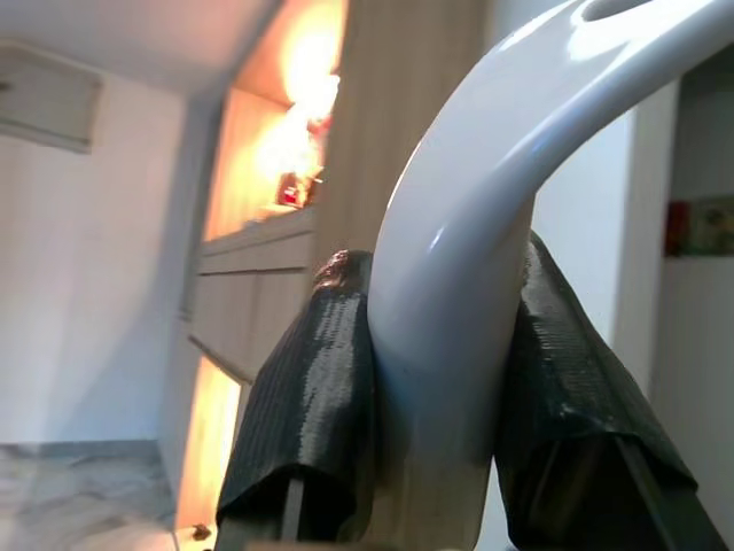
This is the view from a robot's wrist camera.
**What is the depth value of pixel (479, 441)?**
Maybe 6.9 centimeters.

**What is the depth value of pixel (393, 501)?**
Maybe 7.4 centimeters.

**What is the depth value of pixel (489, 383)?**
Maybe 6.4 centimeters.

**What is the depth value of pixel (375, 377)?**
Maybe 6.6 centimeters.

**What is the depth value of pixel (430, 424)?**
Maybe 6.6 centimeters.

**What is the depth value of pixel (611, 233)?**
Maybe 91.8 centimeters.

